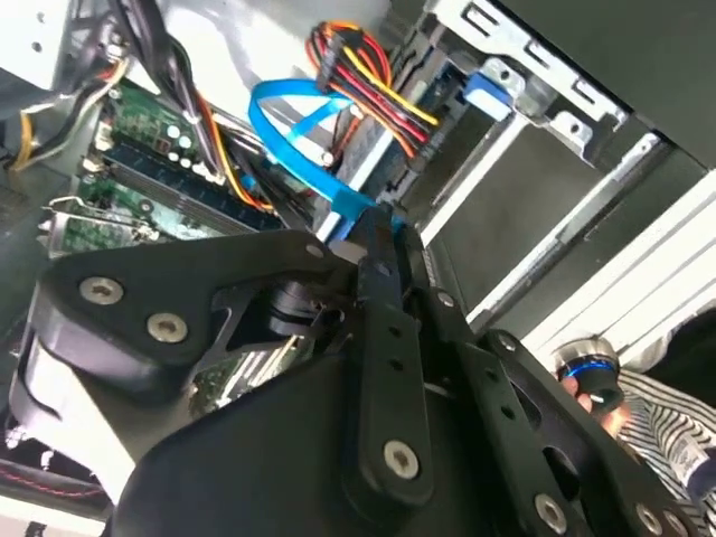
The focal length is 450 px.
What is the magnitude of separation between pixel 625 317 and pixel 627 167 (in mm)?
323

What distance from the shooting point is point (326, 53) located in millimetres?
163

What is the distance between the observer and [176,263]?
0.084 m

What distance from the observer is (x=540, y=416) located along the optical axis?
0.103 meters

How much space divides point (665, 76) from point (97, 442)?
183mm

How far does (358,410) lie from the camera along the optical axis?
0.224ft

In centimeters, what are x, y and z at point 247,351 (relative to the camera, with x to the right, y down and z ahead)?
(-2.5, 2.0, 10.4)

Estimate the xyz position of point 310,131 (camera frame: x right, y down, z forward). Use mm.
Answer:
(-33, -98, 324)

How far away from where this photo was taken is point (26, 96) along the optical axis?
20.2 centimetres

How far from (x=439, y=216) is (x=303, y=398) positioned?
0.135m

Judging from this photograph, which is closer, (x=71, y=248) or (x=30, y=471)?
(x=30, y=471)

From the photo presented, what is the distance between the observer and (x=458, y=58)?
6.48 inches

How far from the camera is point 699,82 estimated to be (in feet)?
0.474

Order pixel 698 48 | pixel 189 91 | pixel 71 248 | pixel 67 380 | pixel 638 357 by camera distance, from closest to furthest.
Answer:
pixel 67 380
pixel 698 48
pixel 189 91
pixel 71 248
pixel 638 357

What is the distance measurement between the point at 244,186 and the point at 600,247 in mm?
211

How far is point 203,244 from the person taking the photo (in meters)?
0.092

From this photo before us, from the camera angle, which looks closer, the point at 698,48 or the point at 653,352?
the point at 698,48

